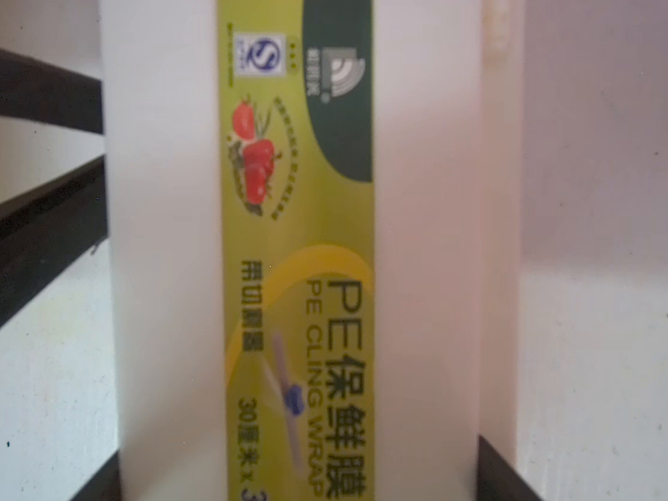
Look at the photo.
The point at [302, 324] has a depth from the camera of 74 mm.
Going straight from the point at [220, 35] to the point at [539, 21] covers 149 mm.
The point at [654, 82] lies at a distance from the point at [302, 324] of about 170 mm.
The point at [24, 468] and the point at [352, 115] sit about 289 mm from each other.
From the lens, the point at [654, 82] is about 159 mm away.
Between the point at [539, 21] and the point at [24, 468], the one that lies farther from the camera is the point at [24, 468].
